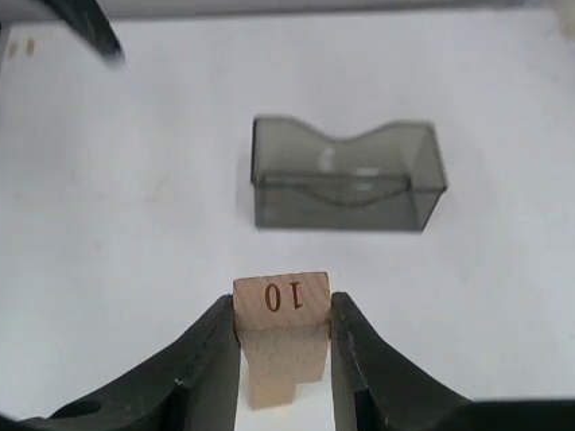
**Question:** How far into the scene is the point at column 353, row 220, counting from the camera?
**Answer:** 48.1 centimeters

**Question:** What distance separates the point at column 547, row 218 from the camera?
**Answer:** 49.3 centimeters

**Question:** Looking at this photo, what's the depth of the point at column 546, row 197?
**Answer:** 50.9 centimeters

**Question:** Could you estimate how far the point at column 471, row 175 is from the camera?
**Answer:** 52.2 centimeters

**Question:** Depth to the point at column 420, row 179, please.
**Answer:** 48.5 centimeters

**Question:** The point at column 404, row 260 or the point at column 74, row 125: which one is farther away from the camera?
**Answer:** the point at column 74, row 125

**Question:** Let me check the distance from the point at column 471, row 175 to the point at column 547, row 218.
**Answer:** 8.1 centimeters

